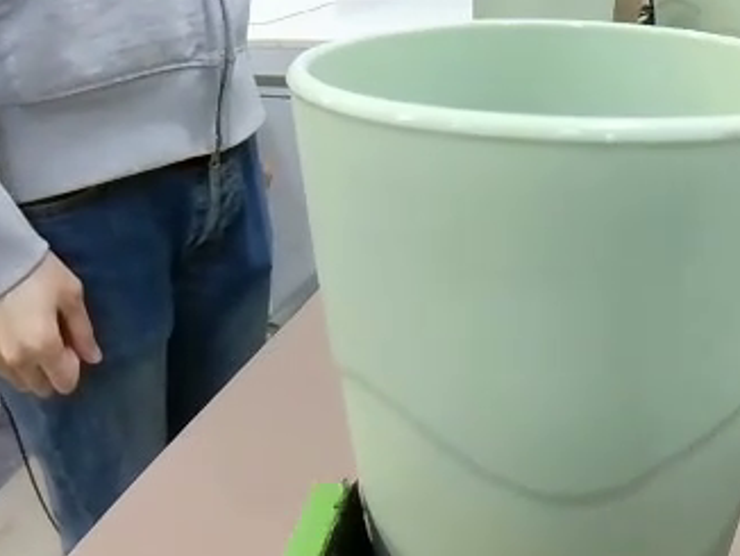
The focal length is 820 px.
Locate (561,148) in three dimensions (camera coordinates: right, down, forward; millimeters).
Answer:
(19, -13, 79)

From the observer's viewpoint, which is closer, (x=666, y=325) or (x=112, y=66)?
(x=666, y=325)

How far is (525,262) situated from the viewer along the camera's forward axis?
89 millimetres

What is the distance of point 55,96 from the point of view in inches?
21.77

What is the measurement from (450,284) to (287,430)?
231 millimetres

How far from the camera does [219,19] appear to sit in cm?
63.3

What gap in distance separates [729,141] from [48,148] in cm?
56.6

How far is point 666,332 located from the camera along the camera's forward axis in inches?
3.63

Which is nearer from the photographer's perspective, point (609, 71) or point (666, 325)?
point (666, 325)

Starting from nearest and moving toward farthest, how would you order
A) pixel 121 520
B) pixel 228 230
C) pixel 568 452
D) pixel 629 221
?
pixel 629 221 < pixel 568 452 < pixel 121 520 < pixel 228 230

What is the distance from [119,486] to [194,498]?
0.507 meters

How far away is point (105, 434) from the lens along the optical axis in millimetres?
711

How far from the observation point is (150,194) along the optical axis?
644mm

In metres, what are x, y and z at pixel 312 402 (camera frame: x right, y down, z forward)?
(-0.024, 0.050, 0.333)

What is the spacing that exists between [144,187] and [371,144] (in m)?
0.578

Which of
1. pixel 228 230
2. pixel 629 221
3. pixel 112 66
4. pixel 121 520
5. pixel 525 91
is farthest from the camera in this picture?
pixel 228 230

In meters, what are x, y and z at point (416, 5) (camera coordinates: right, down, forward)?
(0.084, -0.551, 1.613)

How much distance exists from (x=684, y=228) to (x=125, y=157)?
570 millimetres

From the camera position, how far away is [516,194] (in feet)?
0.274

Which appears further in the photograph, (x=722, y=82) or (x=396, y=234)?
(x=722, y=82)

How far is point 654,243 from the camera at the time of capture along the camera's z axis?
84 mm

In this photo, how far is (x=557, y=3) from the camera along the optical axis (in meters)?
0.422
